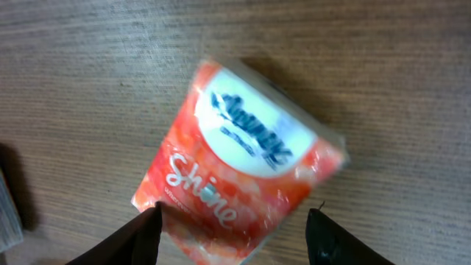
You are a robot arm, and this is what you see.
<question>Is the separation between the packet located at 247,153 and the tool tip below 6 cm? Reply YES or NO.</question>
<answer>YES</answer>
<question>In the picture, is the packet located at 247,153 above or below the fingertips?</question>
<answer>above</answer>
